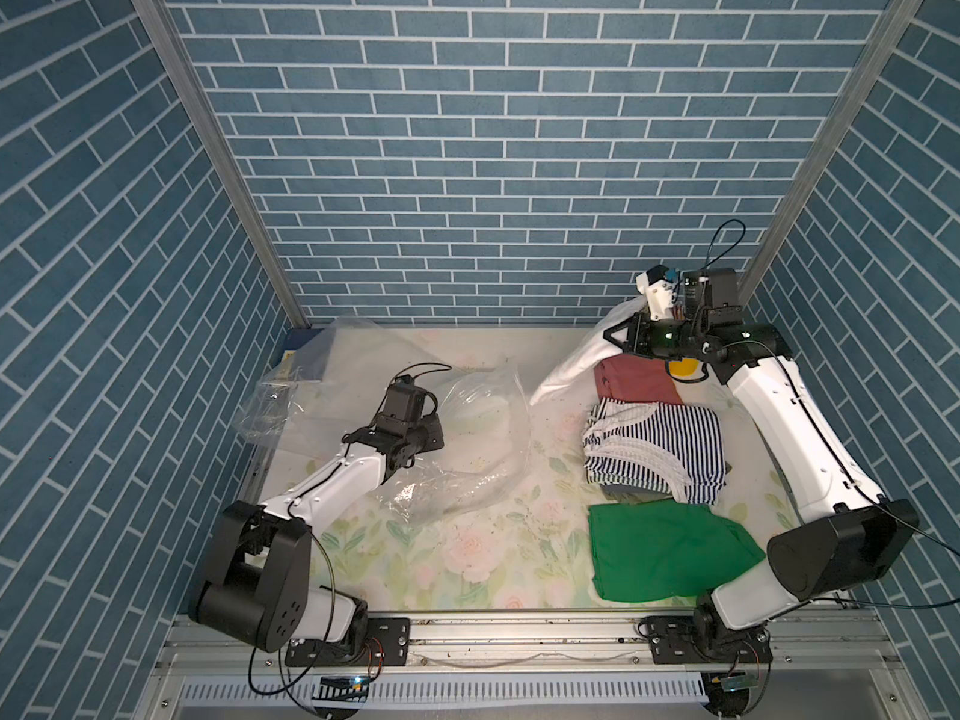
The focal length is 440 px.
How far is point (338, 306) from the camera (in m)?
1.221
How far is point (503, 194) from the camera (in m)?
0.965
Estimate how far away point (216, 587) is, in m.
0.431
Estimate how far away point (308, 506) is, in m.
0.481
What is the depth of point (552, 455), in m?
0.983
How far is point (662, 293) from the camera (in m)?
0.699
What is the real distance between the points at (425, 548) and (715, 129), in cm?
99.2
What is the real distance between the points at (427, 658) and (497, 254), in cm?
84.7
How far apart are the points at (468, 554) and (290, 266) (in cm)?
81.1
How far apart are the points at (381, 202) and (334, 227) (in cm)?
14.0
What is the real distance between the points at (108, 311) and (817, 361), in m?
1.252
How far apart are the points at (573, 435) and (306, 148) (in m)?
0.828
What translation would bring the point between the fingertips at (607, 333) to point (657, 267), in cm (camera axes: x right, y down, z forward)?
6.0, -9.9, -7.7
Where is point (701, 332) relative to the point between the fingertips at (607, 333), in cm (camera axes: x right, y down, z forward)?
7.3, 1.4, -20.1
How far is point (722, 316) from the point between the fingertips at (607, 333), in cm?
22.1
